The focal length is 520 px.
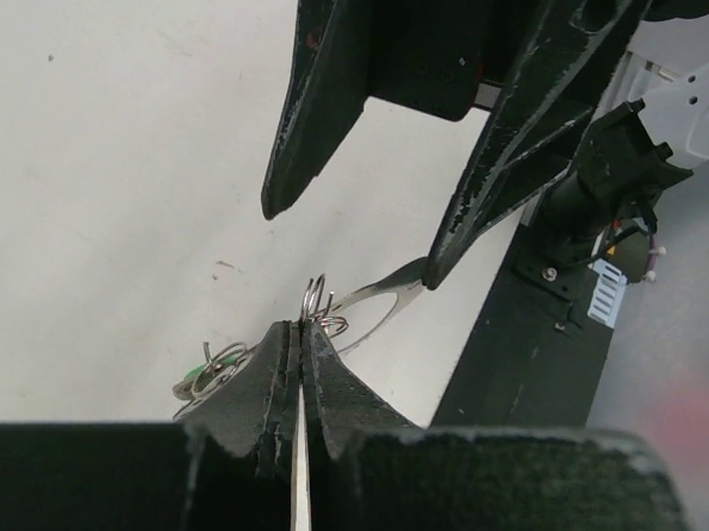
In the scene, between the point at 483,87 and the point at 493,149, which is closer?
the point at 493,149

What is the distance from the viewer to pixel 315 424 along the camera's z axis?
7.6cm

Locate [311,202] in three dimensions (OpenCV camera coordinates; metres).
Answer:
(-0.044, -0.063, 0.524)

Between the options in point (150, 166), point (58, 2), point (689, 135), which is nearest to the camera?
point (689, 135)

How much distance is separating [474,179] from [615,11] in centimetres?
5.3

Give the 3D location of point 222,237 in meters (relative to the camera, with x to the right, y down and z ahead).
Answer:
(-0.128, -0.027, 0.489)

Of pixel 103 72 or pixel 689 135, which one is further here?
pixel 103 72

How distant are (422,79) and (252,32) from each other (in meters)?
0.476

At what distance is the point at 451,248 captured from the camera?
157mm

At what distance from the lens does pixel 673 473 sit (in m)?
0.495

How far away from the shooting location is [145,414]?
41.0 centimetres

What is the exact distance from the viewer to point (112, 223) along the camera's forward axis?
1.542ft

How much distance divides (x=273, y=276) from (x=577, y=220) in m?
0.309

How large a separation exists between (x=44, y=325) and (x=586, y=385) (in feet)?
1.624

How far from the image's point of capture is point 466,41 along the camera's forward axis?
0.181m

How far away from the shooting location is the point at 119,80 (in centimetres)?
53.5

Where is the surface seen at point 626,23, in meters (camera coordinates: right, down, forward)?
(0.070, -0.063, 0.140)

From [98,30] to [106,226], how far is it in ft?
0.825

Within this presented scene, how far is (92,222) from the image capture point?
466mm

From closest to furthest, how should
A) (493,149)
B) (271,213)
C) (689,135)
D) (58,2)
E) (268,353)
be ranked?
(268,353), (493,149), (271,213), (689,135), (58,2)

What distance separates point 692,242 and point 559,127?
1.816ft

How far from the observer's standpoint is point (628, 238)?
1.930 ft

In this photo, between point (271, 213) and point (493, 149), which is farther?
point (271, 213)
